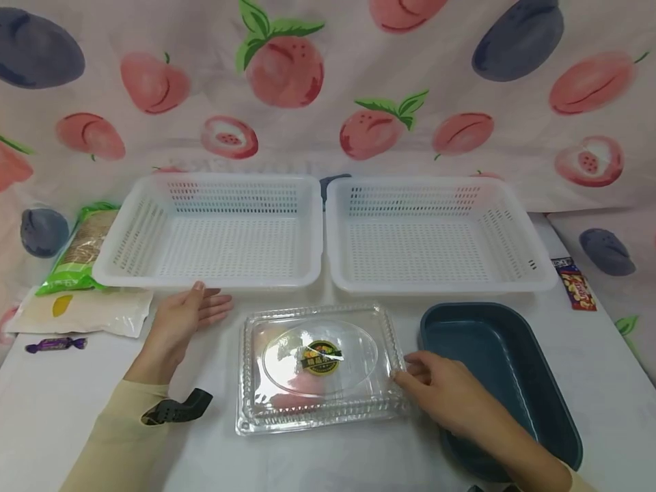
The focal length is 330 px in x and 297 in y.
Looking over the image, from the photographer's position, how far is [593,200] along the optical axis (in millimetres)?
593

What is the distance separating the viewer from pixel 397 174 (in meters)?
0.634

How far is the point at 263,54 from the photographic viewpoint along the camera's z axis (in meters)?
0.425

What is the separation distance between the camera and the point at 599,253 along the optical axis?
1.940ft

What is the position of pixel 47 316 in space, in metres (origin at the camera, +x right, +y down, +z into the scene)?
(-0.467, 0.130, 0.531)

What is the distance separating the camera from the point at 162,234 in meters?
0.640

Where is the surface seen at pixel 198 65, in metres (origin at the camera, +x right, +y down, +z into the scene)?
(-0.173, -0.269, 0.437)

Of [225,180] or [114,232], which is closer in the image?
[114,232]

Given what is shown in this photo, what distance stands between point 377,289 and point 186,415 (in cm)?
36.1

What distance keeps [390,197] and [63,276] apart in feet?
2.029

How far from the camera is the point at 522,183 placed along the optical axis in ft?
2.139

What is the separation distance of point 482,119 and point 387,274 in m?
0.326

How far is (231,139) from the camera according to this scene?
1.823ft

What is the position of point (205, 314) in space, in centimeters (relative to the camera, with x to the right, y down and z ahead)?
(-18.4, 11.4, 48.8)

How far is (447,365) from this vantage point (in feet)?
1.226

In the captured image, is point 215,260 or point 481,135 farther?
point 215,260

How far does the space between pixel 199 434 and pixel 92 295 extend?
318 mm

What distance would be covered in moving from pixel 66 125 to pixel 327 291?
513 mm

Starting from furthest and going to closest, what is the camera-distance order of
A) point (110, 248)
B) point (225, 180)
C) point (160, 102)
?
point (225, 180)
point (110, 248)
point (160, 102)

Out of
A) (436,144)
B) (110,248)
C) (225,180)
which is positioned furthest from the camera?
(225,180)

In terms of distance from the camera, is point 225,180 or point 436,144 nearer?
point 436,144

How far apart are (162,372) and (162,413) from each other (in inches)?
2.06

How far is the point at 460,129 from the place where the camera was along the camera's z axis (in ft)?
1.797
